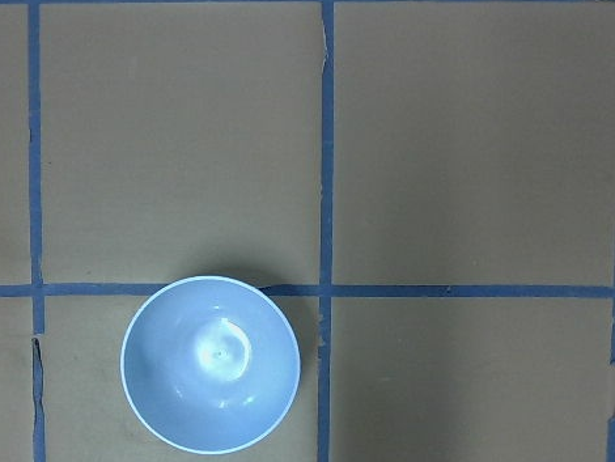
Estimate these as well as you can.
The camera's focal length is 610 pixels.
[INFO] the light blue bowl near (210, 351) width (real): 13.7cm
